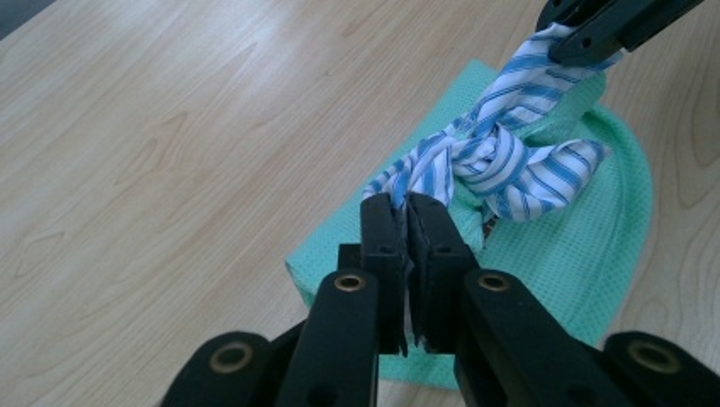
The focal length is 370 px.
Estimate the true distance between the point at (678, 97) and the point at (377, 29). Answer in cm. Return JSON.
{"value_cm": 18.6}

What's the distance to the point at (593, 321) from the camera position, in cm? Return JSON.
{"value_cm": 16.2}

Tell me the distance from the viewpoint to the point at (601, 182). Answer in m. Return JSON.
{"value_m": 0.186}

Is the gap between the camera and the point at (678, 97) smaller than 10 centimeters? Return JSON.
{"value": false}

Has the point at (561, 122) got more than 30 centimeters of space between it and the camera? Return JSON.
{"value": false}

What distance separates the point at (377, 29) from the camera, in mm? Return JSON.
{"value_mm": 255}

